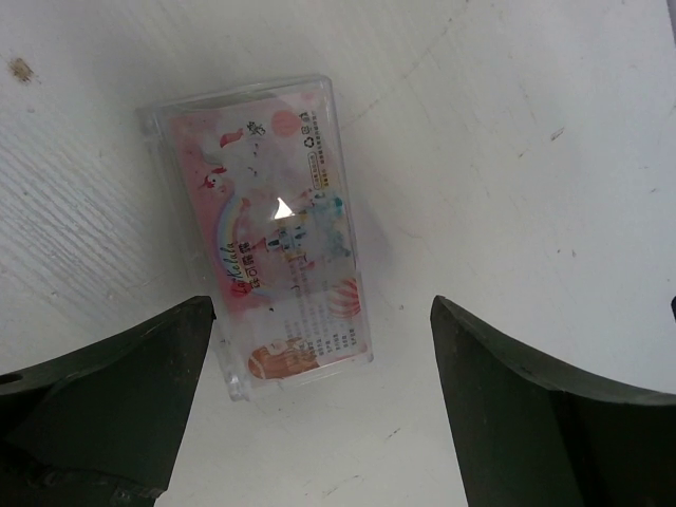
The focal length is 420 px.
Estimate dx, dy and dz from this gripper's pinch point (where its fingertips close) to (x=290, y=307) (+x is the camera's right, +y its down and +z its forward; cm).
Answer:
(-1.2, 0.2, 0.9)

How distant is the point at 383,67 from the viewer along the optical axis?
14.7 cm

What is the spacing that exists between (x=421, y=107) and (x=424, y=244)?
56 mm

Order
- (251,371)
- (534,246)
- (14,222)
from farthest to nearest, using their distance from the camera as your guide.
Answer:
(534,246), (251,371), (14,222)

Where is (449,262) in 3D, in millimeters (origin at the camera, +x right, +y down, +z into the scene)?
(50, 1, 186)

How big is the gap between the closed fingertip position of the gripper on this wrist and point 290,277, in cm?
1.6

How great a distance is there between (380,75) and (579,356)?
19.5 cm

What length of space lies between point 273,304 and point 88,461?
0.085m

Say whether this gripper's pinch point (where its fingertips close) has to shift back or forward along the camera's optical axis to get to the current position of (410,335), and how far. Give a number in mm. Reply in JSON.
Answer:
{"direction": "forward", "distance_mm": 45}

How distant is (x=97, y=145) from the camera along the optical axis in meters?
0.131

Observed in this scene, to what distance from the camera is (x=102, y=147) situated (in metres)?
0.132

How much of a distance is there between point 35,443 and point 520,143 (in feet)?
0.600

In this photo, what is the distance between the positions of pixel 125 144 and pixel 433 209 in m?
0.118

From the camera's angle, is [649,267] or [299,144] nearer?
[299,144]

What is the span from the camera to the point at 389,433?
214 mm

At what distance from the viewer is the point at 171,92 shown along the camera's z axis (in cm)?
13.2

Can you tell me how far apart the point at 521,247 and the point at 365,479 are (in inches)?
5.74

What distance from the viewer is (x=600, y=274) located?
0.217 m

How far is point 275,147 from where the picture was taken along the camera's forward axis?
0.460 feet

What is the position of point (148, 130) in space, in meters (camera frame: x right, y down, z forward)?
(-0.062, -0.042, 0.134)

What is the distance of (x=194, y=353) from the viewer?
0.437ft

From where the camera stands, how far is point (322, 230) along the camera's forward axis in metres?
0.154

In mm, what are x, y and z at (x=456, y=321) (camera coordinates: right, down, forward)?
(34, 18, 120)

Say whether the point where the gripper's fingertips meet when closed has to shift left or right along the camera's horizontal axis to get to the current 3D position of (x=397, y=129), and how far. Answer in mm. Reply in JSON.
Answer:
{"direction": "right", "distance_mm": 29}

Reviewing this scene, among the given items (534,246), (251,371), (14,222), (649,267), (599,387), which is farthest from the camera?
(649,267)

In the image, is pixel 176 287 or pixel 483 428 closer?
pixel 483 428

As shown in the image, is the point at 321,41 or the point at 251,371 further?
the point at 251,371
